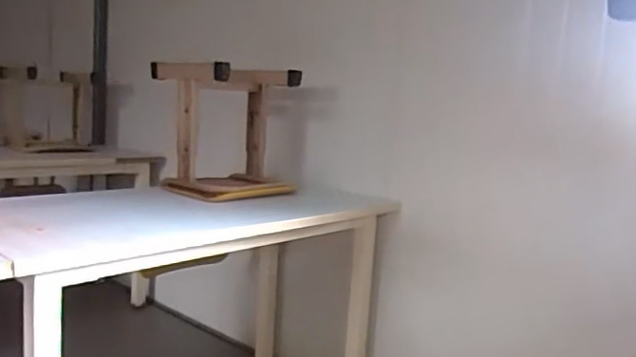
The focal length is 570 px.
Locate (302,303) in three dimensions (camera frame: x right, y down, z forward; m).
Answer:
(-0.058, 0.460, 2.112)

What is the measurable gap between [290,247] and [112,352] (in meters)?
0.855

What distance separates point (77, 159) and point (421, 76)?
1.495 meters

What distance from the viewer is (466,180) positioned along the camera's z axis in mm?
2074

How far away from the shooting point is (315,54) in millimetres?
2011

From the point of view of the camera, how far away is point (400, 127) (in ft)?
6.754

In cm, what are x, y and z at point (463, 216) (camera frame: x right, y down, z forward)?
(53.4, 13.8, 210.0)

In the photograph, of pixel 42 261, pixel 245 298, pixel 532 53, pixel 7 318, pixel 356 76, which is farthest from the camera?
pixel 245 298

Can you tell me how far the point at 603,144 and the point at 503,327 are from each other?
71.2 centimetres

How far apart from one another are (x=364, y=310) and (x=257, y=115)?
0.813 m

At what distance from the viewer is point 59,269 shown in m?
1.057

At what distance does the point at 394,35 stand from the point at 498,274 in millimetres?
931

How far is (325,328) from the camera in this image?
81.75 inches

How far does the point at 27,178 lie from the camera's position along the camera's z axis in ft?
7.522

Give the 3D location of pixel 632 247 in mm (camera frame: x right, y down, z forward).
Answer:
(1018, 223, 1851)

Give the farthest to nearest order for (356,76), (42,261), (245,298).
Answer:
(245,298) > (356,76) > (42,261)

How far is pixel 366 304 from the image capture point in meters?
2.143

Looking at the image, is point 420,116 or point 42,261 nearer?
point 42,261

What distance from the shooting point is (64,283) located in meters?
1.088

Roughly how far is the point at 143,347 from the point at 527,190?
63.14 inches

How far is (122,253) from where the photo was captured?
114.3cm

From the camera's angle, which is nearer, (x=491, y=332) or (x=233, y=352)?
(x=491, y=332)

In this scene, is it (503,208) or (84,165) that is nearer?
(503,208)
